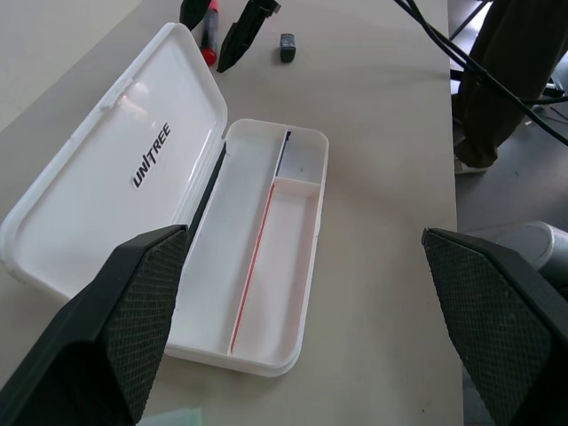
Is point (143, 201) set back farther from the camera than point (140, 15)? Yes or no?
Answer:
no
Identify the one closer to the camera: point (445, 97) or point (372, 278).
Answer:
point (372, 278)
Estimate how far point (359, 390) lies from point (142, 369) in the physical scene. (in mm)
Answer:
154
